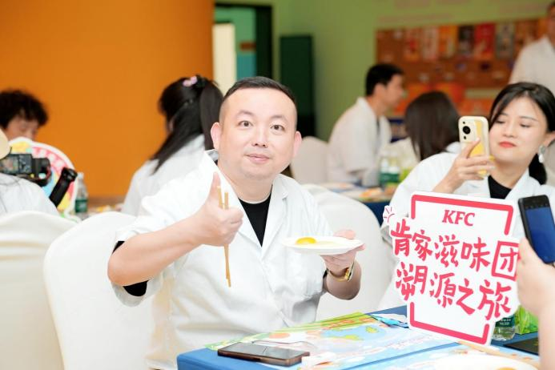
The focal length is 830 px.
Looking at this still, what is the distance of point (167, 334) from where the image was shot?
2180 millimetres

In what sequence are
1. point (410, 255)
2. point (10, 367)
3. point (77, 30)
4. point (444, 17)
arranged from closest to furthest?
1. point (410, 255)
2. point (10, 367)
3. point (77, 30)
4. point (444, 17)

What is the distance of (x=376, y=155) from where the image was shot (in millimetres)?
6527

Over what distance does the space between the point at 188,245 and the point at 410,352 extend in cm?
53

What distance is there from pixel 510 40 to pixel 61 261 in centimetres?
725

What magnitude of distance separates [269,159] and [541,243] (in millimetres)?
759

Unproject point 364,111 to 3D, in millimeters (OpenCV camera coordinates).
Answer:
(688, -578, 6547)

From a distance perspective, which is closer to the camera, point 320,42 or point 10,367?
point 10,367

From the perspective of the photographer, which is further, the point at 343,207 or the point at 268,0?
the point at 268,0

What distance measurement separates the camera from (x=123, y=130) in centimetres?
548

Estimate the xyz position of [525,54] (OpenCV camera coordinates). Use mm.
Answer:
(2051, -1082, 6859)

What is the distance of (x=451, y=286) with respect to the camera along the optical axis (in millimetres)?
1764

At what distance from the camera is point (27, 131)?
15.1 ft

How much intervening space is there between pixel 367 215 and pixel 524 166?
0.58m

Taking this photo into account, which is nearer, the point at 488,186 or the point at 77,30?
the point at 488,186

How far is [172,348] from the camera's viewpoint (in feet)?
7.11

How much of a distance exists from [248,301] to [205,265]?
0.14 meters

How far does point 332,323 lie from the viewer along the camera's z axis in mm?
1938

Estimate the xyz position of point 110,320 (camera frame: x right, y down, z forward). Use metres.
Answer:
(-0.46, 0.38, 2.30)

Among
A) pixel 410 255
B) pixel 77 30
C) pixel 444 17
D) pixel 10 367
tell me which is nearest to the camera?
pixel 410 255

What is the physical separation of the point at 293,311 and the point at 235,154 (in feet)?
1.49

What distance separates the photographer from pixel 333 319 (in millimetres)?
1995

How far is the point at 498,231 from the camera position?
1693mm
